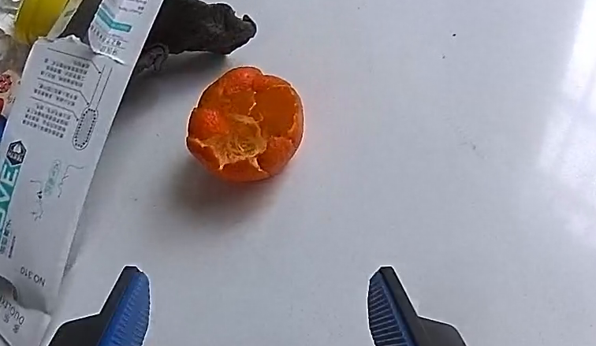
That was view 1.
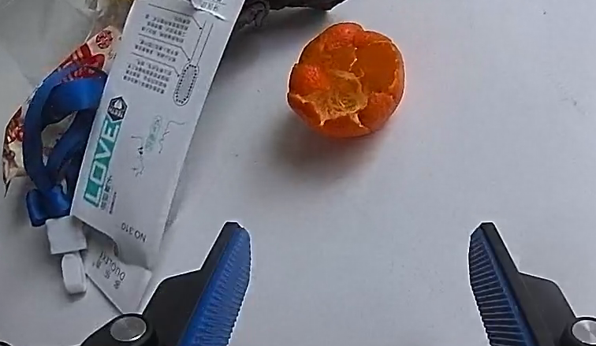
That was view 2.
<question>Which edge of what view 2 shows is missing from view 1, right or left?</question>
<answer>Left</answer>
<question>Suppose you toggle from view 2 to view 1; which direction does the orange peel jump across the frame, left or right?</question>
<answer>Left</answer>
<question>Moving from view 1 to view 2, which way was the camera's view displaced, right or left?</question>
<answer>Left</answer>
